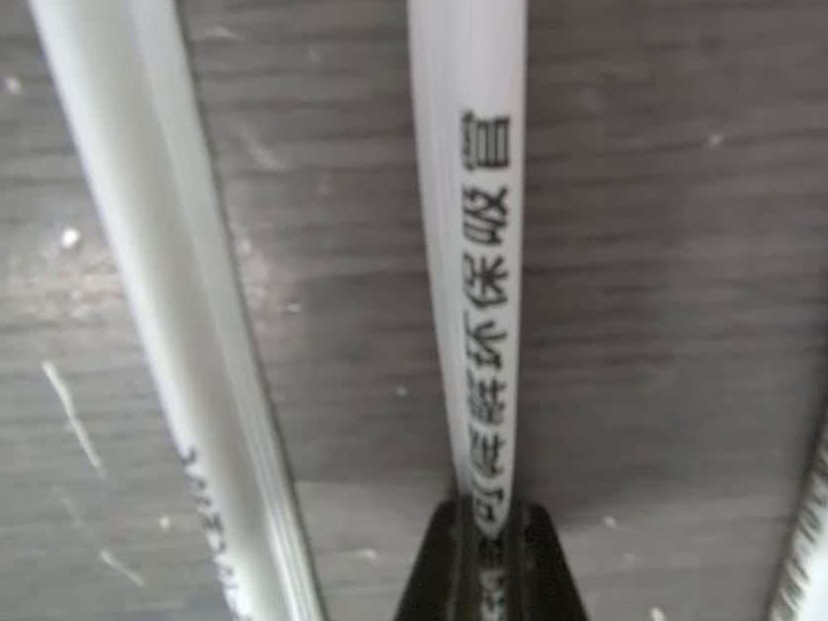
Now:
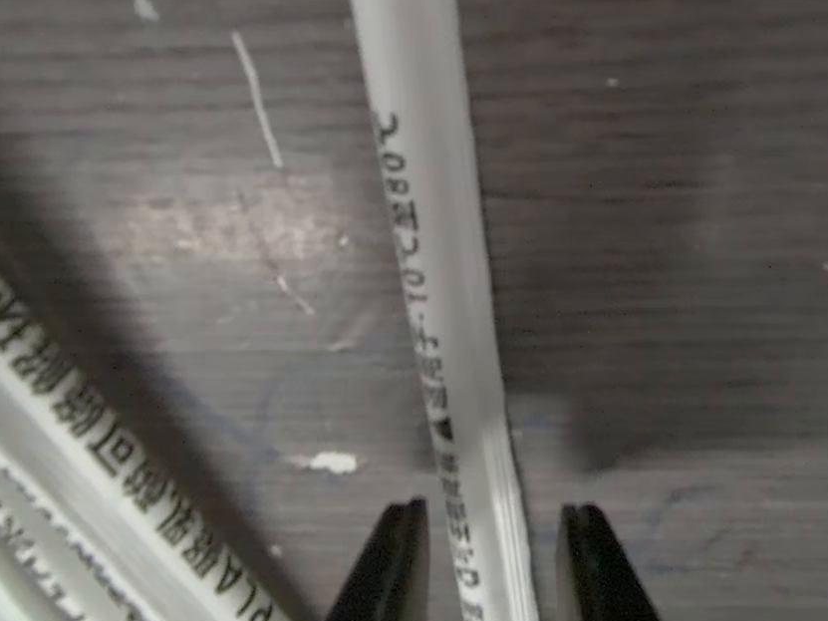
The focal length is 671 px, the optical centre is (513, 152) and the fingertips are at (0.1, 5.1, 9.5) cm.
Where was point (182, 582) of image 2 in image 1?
out of view
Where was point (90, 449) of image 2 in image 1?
out of view
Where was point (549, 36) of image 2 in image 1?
[342, 359]
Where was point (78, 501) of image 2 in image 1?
out of view
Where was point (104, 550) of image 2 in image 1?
out of view
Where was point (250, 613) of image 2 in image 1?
out of view
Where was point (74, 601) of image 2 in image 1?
out of view
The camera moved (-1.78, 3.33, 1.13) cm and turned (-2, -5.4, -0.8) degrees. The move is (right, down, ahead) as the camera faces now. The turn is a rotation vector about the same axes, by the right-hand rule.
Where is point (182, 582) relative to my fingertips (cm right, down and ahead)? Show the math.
In image 1: out of view, so can't triangulate
Depth ≈ 10.7 cm
Right of the camera ≈ -5.3 cm
Down from the camera ≈ 6.4 cm
Offset = (right, down, depth) − fingertips = (-5.3, 6.4, 10.7) − (0.1, 5.1, 9.5) = (-5.4, 1.3, 1.2) cm
Between the fingers? no
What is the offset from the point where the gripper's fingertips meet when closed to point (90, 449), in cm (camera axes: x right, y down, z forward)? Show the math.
In image 1: out of view, so can't triangulate
Depth ≈ 9.7 cm
Right of the camera ≈ -6.1 cm
Down from the camera ≈ 4.0 cm
Offset = (right, down, depth) − fingertips = (-6.1, 4.0, 9.7) − (0.1, 5.1, 9.5) = (-6.2, -1.1, 0.2) cm
Between the fingers? no
